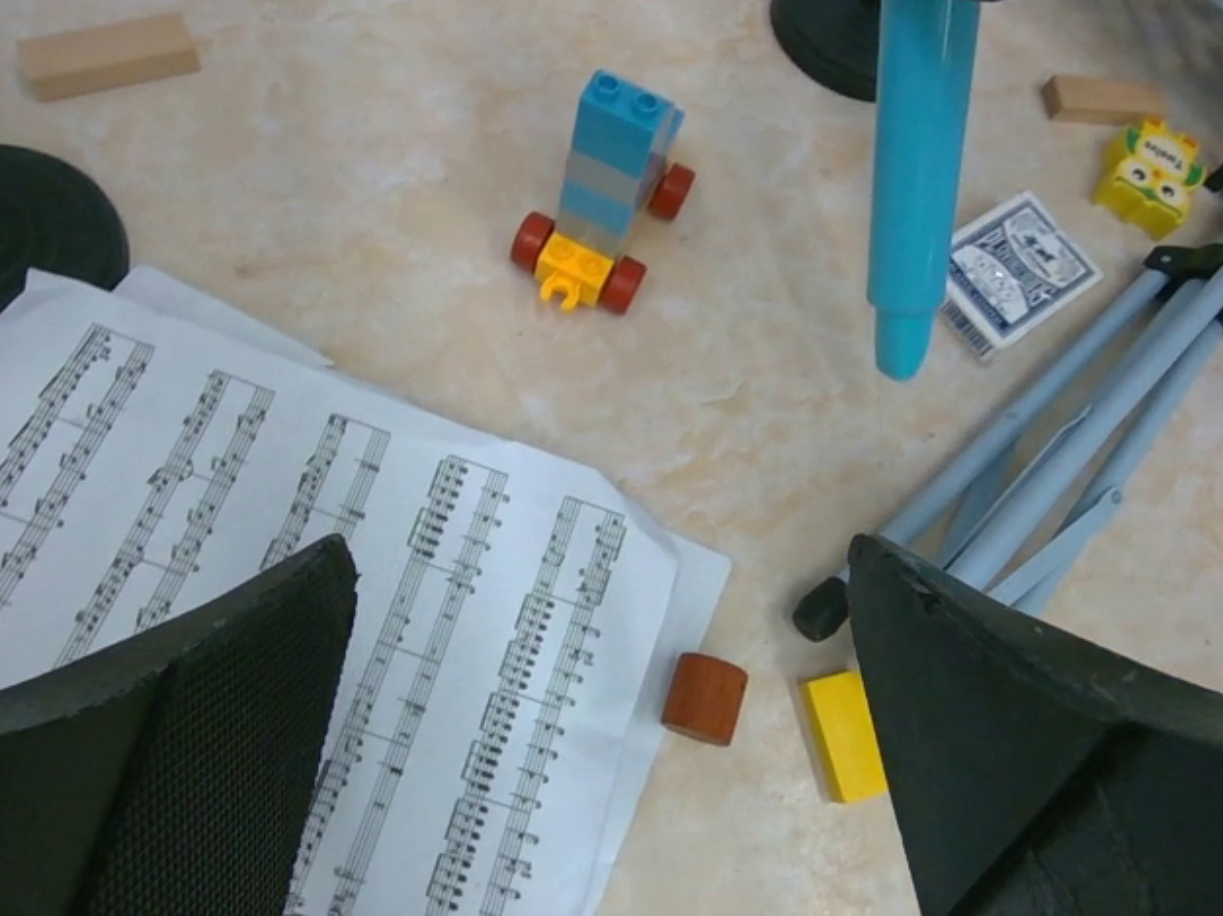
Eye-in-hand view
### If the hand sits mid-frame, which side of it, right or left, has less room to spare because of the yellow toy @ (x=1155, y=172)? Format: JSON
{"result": "right"}

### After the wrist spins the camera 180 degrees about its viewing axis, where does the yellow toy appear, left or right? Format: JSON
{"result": "left"}

